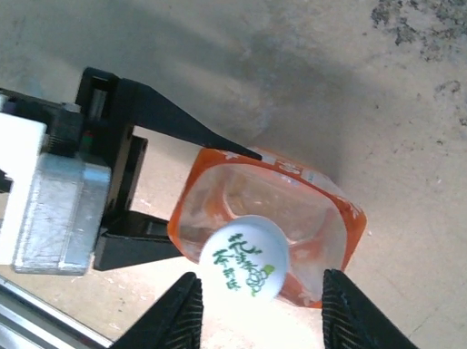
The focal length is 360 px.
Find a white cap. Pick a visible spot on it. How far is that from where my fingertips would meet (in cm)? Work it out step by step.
Where the fingertips would meet: at (262, 289), depth ~ 9.6 cm
White cap: at (242, 267), depth ~ 12.0 cm
Forward = object depth - fingertip depth = 12.0 - 9.6 = 2.4 cm
Right of the fingertips ~ -0.7 cm
Down from the fingertips ~ 0.1 cm
Distance = sqrt(forward**2 + right**2 + down**2) = sqrt(2.4**2 + (-0.7)**2 + 0.1**2) = 2.5 cm
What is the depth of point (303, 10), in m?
0.32
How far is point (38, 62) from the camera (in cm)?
34.6
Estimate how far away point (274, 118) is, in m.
0.32
